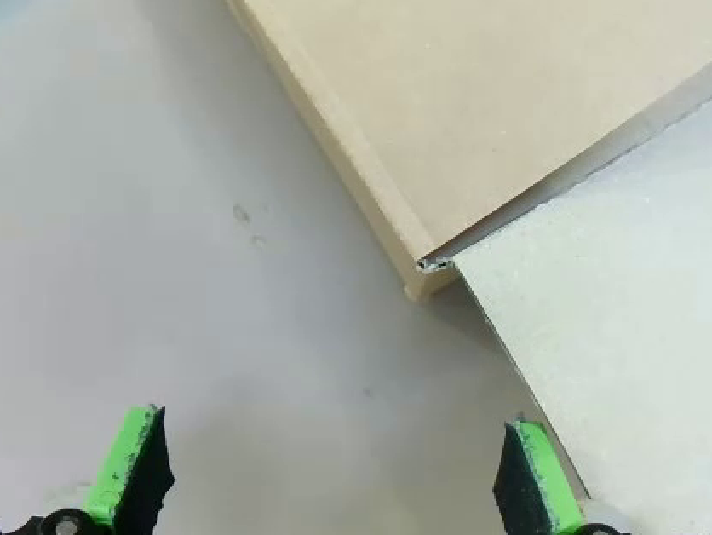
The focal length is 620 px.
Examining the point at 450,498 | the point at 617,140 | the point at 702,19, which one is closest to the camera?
the point at 702,19

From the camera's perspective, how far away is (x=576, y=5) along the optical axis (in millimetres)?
135

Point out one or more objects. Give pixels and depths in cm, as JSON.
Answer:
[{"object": "box", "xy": [474, 28], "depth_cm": 14.3}]

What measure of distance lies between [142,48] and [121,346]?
0.475ft

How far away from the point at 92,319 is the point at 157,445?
5.80 inches

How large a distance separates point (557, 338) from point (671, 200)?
49mm

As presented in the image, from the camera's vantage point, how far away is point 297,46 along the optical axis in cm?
15.4

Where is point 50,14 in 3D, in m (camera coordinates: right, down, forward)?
(-0.161, -0.138, 0.285)

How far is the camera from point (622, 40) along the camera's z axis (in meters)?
0.132

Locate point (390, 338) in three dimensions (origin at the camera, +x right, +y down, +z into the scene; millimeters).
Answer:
(15, 29, 253)

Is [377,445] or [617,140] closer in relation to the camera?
[617,140]

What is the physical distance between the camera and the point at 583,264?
142 millimetres

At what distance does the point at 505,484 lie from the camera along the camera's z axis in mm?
141

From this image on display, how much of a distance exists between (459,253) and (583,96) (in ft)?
0.158

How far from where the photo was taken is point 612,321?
139 mm

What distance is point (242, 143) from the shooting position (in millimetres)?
268

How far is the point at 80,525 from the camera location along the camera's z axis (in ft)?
0.315

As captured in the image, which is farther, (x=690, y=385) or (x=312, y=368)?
(x=312, y=368)
